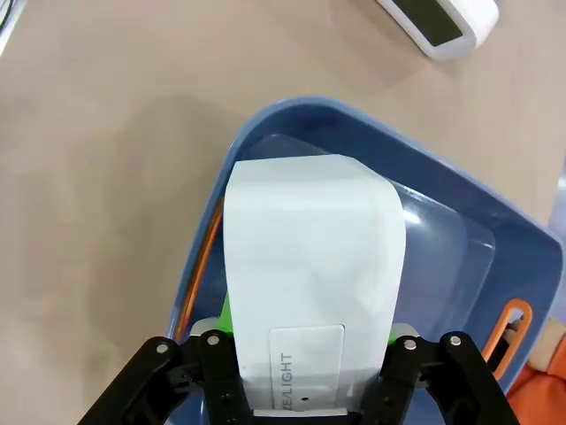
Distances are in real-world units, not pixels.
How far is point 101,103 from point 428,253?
0.288 meters

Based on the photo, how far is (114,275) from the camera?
219 mm

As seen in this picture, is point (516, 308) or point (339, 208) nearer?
point (339, 208)

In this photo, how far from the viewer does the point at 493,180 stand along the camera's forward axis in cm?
27.1

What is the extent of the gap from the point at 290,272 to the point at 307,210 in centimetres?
1.5

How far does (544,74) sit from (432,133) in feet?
0.711

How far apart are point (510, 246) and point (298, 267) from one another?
0.896 feet

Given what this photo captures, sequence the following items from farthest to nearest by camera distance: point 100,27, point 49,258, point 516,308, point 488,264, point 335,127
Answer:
point 488,264, point 516,308, point 49,258, point 100,27, point 335,127

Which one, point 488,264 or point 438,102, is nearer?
point 438,102

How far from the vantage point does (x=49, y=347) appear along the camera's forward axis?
0.711 feet

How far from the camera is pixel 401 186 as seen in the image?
0.789ft

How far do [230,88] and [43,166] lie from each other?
156mm

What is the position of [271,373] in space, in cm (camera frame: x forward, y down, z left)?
(8.6, 4.5, 0.3)

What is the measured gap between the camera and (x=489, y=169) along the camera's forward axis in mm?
267

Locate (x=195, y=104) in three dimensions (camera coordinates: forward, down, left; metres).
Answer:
(0.211, -0.080, 0.062)

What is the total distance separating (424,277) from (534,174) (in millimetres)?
192

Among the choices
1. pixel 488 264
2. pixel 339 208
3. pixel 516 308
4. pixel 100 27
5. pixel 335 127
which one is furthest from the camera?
pixel 488 264

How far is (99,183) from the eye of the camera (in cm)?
20.7

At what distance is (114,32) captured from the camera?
18.9cm

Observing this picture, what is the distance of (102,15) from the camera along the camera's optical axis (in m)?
0.183

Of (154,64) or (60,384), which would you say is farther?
(60,384)

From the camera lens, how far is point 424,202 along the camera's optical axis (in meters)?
0.249

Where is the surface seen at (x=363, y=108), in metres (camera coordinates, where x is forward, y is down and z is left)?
(0.234, -0.085, -0.061)
